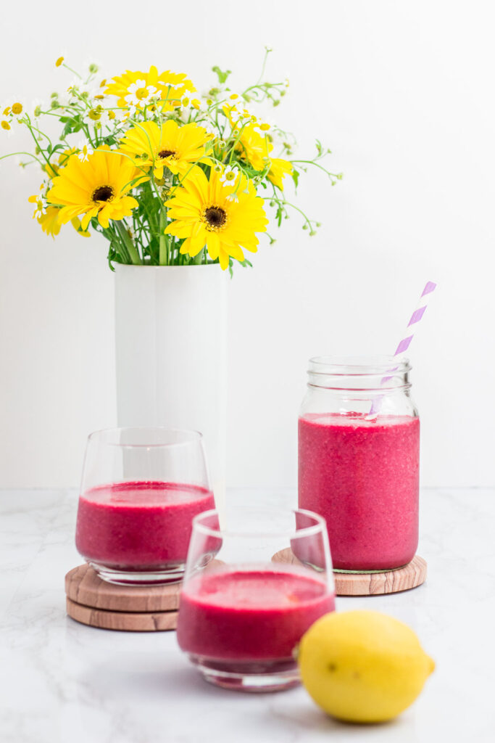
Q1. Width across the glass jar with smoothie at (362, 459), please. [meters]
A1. 0.079 m.

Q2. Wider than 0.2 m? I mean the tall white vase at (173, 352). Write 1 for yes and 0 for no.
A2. 0

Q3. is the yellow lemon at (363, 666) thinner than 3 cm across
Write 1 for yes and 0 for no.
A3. 0

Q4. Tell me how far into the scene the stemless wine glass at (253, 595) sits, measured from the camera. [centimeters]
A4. 76.9 cm.

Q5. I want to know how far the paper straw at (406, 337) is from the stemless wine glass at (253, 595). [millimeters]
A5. 251 mm.

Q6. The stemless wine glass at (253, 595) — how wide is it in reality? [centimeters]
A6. 8.3 cm.

